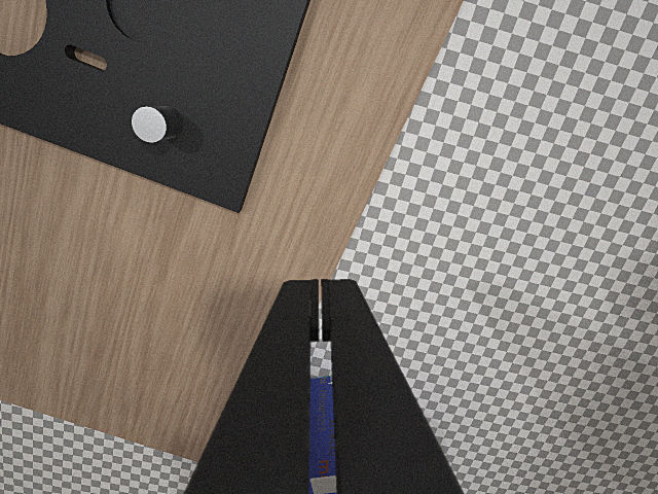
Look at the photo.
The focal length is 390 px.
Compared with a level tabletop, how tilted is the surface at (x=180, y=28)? Approximately 0 deg.
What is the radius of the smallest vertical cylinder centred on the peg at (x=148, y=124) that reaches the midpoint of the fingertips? Approximately 4 inches.
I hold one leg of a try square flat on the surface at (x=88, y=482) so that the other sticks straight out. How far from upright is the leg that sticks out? Approximately 0 deg.
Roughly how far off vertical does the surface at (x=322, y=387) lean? Approximately 0 deg.
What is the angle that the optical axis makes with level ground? Approximately 70 deg.
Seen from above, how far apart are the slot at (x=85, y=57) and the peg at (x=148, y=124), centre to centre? Approximately 2 inches.
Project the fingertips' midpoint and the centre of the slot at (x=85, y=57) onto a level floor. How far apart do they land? Approximately 6 inches.
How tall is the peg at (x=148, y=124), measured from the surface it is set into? Approximately 1 inch.
